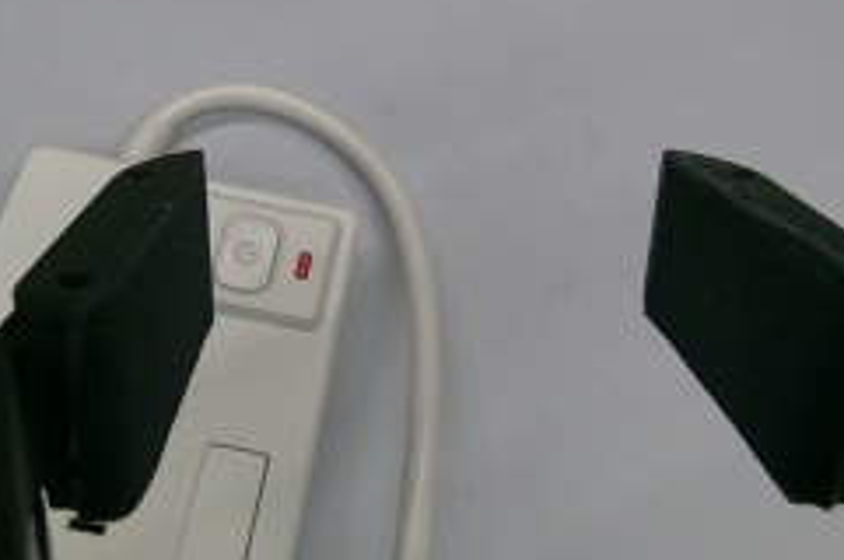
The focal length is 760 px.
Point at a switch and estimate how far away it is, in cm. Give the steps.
Location: (229, 484)
Edges: (189, 517), (250, 530)
Span in the image = sqrt((250 - 189)^2 + (530 - 517)^2) = 62 px
Real span: about 1.3 cm
Distance = focal length * real span / span in the image = 760 * 1.3 / 62 = 15.9 cm
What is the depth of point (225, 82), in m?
0.232
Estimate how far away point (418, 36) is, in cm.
24.5
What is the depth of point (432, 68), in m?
0.240
